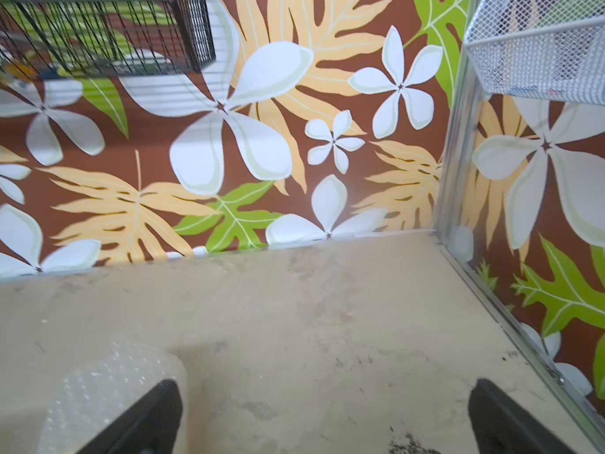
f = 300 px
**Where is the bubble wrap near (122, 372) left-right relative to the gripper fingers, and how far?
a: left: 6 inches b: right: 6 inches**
a

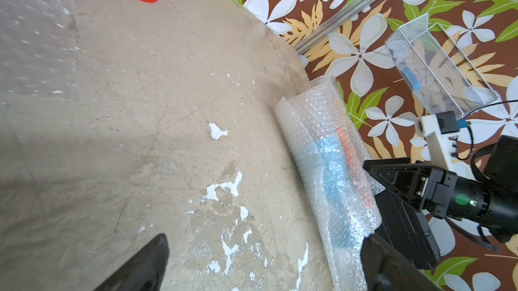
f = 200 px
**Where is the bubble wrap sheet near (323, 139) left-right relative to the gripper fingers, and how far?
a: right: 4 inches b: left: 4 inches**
a

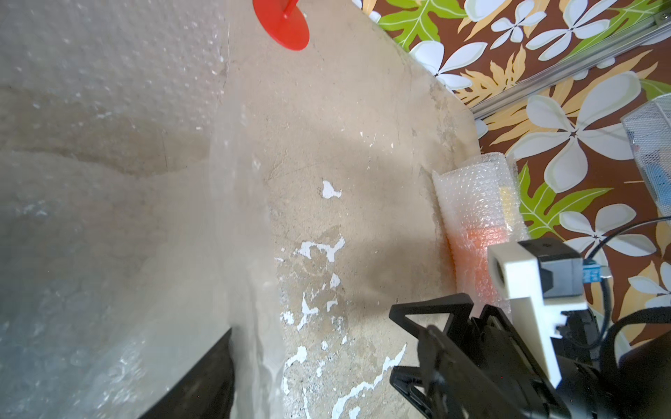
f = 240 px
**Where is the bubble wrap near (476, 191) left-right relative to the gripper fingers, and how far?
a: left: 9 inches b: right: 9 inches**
b

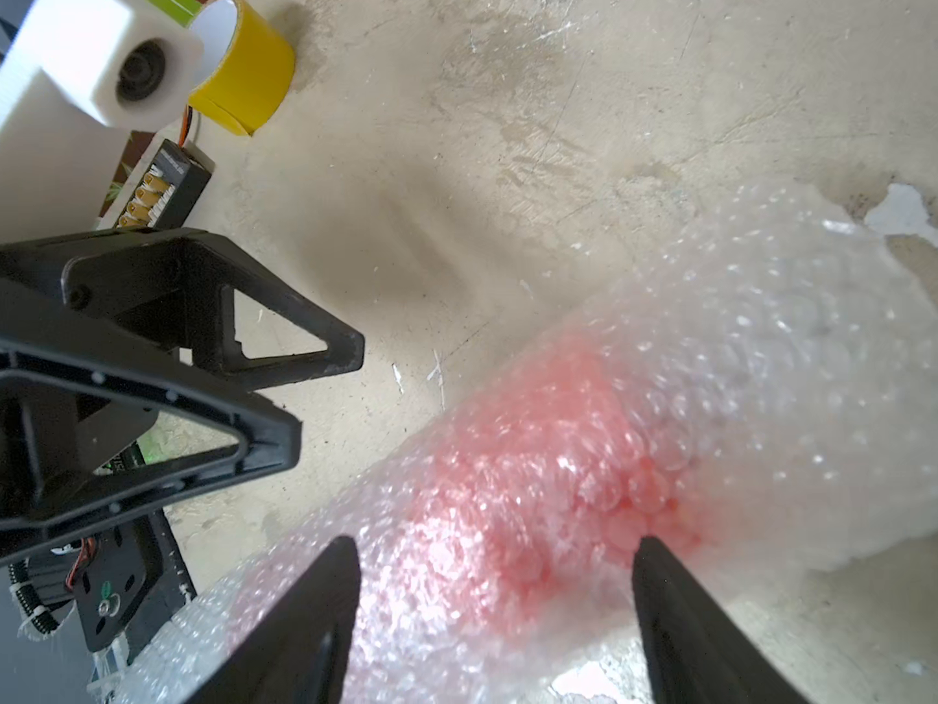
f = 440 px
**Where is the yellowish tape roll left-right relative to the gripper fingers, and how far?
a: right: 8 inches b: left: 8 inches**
b

